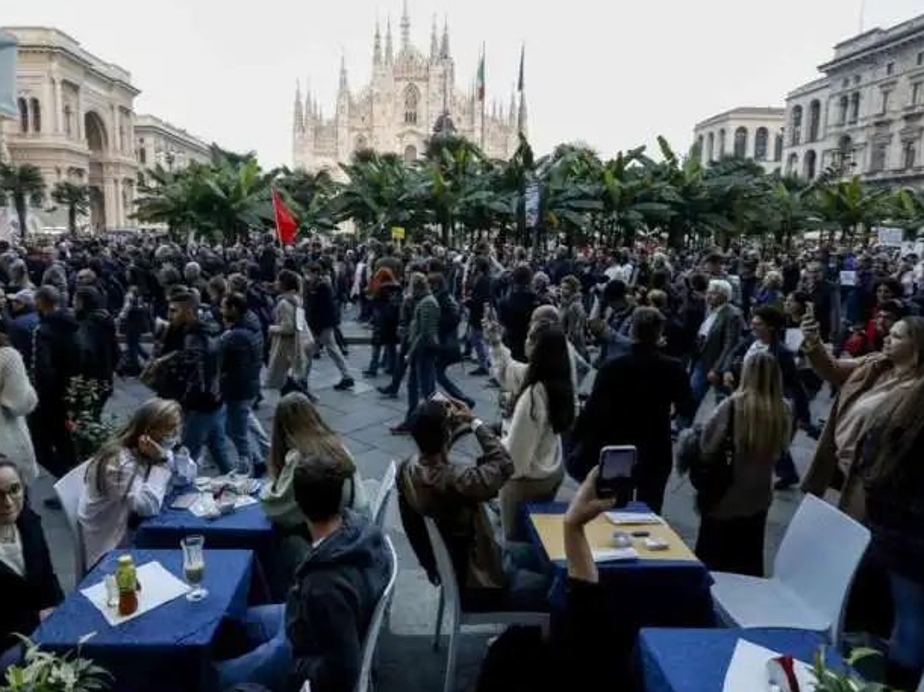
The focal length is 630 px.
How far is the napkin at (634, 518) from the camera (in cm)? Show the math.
Endpoints: (606, 517), (661, 517)
Actual size ≈ 30.0 cm
Size in the image = 661 - 606 = 55 px
Depth = focal length × actual size / size in the image = 630 × 30.0 / 55 = 343.6 cm
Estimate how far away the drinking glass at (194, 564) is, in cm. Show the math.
Endpoints: (191, 535), (196, 600)
Actual size ≈ 30.1 cm
Size in the image = √((196 - 191)² + (600 - 535)²) = 65 px
Depth = focal length × actual size / size in the image = 630 × 30.1 / 65 = 291.7 cm
